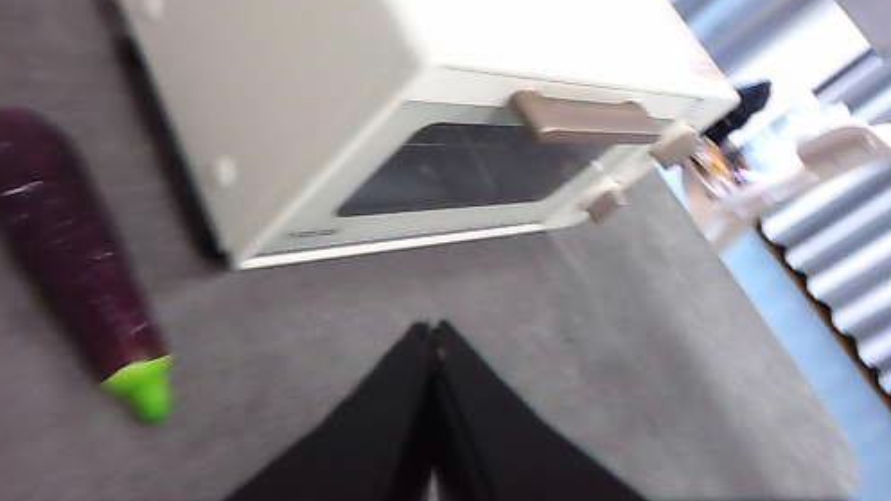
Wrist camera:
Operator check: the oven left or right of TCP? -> Left
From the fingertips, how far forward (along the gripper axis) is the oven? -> About 0.246 metres
